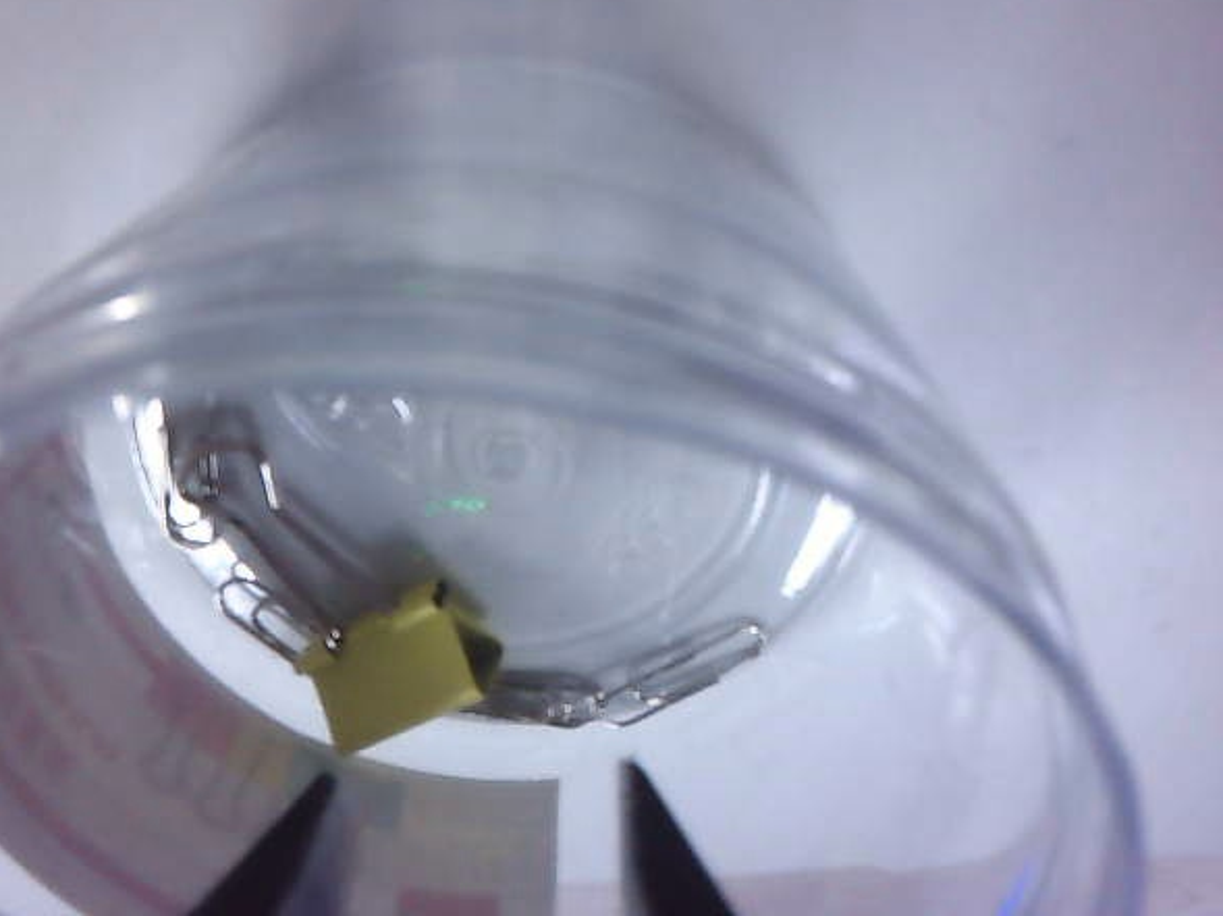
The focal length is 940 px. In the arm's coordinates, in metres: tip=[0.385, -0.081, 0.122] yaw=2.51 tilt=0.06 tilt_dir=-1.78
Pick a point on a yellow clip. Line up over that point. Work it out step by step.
Yellow clip: at (418, 661)
Going straight down, the gripper lands at: (521, 554)
Offset right in the image ≈ -0.014 m
Offset up in the image ≈ -0.014 m
Image right, in the arm's axes = (cos(yaw), sin(yaw)) = (cos(2.51), sin(2.51)) = (-0.807, 0.590)
Image up, in the arm's axes = (-sin(yaw), cos(yaw)) = (-0.590, -0.807)
Move = offset right × image right + offset up × image up = -0.014 × (-0.807, 0.590) + (-0.014) × (-0.590, -0.807) = (0.020, 0.003) m
New position = tip + move = (0.385, -0.081) + (0.020, 0.003) = (0.405, -0.078) m
Distance to move = √(0.020² + 0.003²) = 0.02022 m
Lined up already (within 0.02 m)? 0.02022 ≥ 0.02, so no
